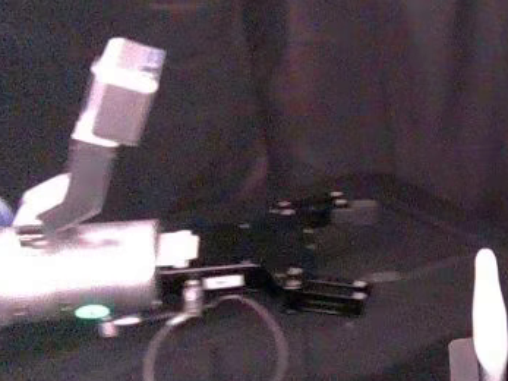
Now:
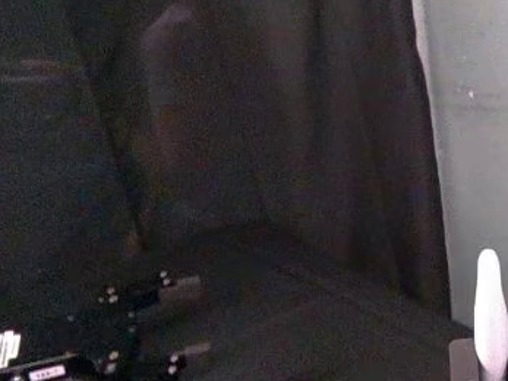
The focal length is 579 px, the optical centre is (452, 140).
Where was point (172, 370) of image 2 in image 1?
[358, 296]
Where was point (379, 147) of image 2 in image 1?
out of view
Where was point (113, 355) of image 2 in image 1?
[292, 271]
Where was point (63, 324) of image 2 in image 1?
[240, 231]
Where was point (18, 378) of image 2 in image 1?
[195, 282]
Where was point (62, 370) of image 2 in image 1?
[239, 280]
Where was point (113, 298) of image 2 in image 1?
[287, 211]
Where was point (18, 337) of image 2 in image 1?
[196, 238]
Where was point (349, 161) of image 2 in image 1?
[486, 119]
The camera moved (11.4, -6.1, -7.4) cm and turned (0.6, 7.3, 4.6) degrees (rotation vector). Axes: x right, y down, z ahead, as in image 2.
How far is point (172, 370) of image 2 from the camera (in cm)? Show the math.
Match in image 1: (358, 296)
Lens distortion: small
With the camera's turn undone = (358, 296) rotated by (-0.6, -7.3, -4.6) degrees = (294, 317)
Disparity in x = 294 - 172 = 122 px
Pixels from centre = 294 - 452 = -158 px
Depth = (focal length × move right - pixels from centre × move ahead) / disparity = (579 × 11.4 - (-158) × (-7.4)) / 122 = (6600.6 - 1169.2) / 122 = 5431.4 / 122 = 44.5 cm
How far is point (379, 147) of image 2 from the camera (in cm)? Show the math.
Match in image 1: out of view, so can't triangulate
Depth by eye ≈ 101.7 cm
